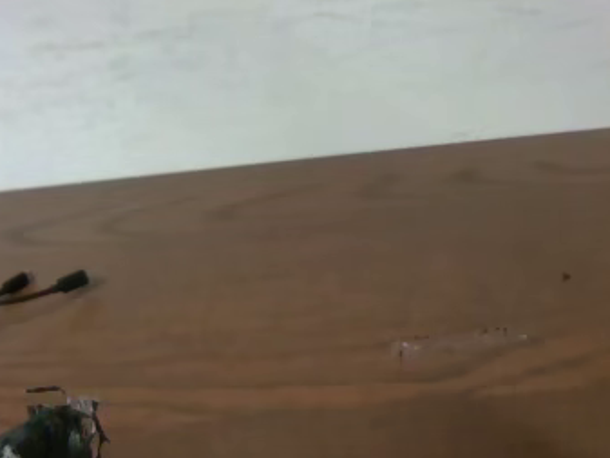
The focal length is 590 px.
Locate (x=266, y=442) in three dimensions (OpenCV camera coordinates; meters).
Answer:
(-0.019, 0.112, 0.309)

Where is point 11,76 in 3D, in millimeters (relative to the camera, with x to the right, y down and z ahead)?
(-286, -149, 610)

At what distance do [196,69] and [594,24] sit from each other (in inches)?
15.24

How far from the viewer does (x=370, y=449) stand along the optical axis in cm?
29.4

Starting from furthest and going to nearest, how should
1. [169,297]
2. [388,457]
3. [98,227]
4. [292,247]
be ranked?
[98,227]
[292,247]
[169,297]
[388,457]

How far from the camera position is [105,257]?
50.8 centimetres

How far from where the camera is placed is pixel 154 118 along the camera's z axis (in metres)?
0.619

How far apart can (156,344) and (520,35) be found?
43.1cm

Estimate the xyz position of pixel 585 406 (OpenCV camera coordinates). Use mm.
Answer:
(147, 93, 291)

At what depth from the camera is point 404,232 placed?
0.469 m

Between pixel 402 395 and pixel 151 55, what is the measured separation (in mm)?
424

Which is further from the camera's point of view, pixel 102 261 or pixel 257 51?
pixel 257 51

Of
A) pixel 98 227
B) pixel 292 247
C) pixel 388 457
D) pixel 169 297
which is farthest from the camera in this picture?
pixel 98 227

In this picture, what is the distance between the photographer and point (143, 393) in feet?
1.172

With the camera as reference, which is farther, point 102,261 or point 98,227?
point 98,227

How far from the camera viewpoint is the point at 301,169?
606mm

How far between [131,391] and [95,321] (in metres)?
0.089

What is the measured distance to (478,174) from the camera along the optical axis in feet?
1.771

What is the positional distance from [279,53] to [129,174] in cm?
21.2

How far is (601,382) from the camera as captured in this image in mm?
302

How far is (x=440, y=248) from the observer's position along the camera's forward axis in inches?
17.33

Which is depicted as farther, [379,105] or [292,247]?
[379,105]

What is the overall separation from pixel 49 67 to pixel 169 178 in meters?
0.152
